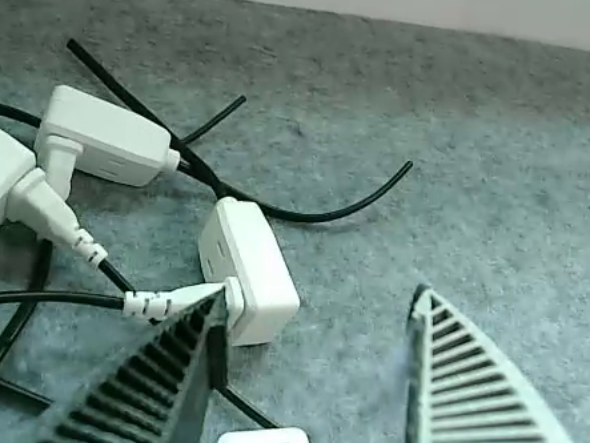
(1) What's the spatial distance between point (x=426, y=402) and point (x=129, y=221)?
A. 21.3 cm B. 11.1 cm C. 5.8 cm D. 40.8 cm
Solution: A
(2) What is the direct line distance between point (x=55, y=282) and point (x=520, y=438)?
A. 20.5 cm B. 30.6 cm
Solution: A
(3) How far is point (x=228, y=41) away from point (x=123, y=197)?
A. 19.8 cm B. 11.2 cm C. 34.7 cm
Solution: A
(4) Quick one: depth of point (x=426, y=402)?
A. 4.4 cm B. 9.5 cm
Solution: B
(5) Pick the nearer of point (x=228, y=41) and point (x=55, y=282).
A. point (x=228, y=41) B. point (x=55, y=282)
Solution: B
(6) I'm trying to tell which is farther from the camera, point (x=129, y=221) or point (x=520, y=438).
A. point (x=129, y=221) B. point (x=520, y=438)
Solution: A
